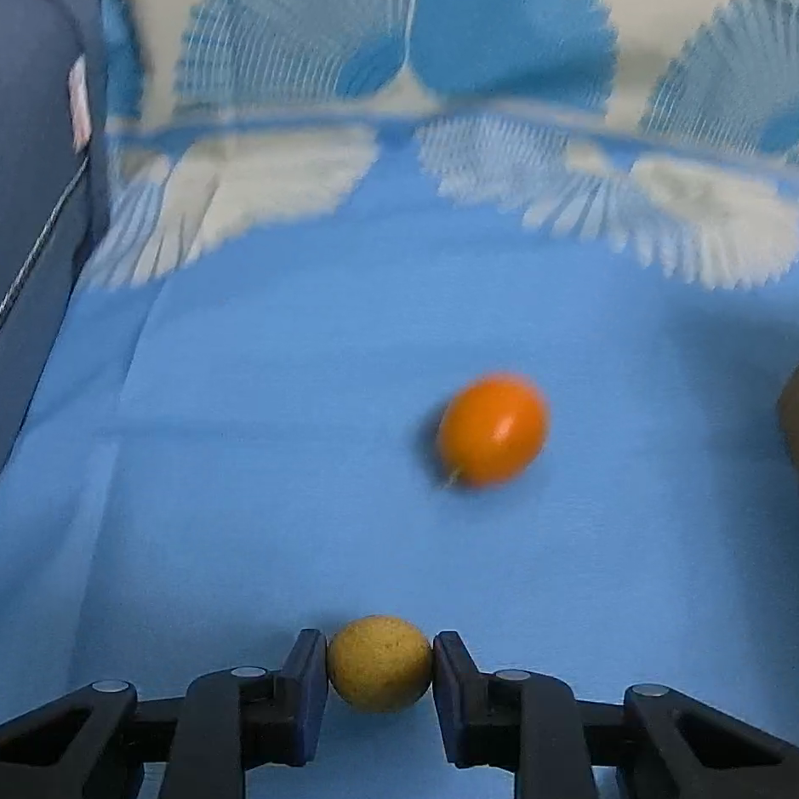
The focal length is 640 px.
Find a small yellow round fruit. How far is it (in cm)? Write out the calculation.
Pixel: (379, 663)
Edge pixels: (379, 615), (379, 711)
Size in pixels = 711 − 615 = 96 px
Physical size ≈ 2.3 cm
Depth = focal length × physical size / size in pixels = 640 × 2.3 / 96 = 15.3 cm
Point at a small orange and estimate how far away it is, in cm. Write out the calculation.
Pixel: (493, 429)
Edge pixels: (443, 463), (542, 397)
Size in pixels = √((542 − 443)² + (463 − 397)²) = 119 px
Physical size ≈ 4.2 cm
Depth = focal length × physical size / size in pixels = 640 × 4.2 / 119 = 22.6 cm
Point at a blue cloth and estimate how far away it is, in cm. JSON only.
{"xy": [219, 479], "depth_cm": 22.8}
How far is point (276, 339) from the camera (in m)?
0.262
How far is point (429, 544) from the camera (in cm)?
21.6
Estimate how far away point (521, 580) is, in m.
0.210
